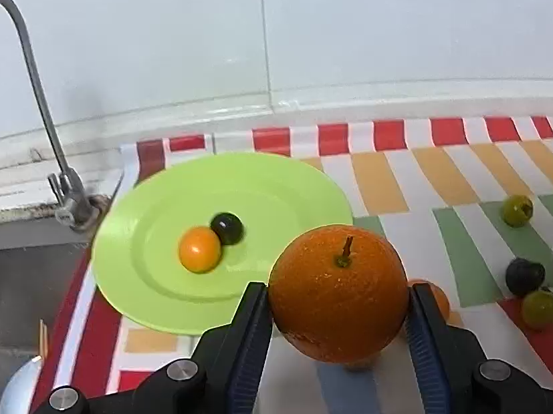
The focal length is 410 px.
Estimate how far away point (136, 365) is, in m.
0.233
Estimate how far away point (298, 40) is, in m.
0.417
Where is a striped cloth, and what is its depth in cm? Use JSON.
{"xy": [363, 410], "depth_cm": 21.4}
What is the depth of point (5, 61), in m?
0.346
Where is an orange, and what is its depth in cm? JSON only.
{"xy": [340, 294], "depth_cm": 9.7}
